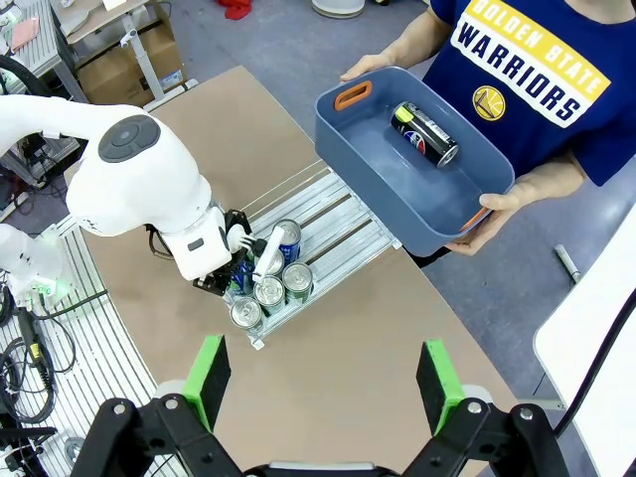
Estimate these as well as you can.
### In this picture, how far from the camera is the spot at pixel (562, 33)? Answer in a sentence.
Seen from the camera, the spot at pixel (562, 33) lies at a depth of 36.6cm.

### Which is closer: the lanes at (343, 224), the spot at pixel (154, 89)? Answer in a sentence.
Of the lanes at (343, 224) and the spot at pixel (154, 89), the camera is closer to the lanes at (343, 224).

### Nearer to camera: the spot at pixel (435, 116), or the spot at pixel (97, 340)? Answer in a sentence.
Of the two, the spot at pixel (435, 116) and the spot at pixel (97, 340), the one nearest the camera is the spot at pixel (435, 116).

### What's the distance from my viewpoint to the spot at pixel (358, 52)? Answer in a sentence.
Looking through the camera, the spot at pixel (358, 52) is about 210.2cm away.

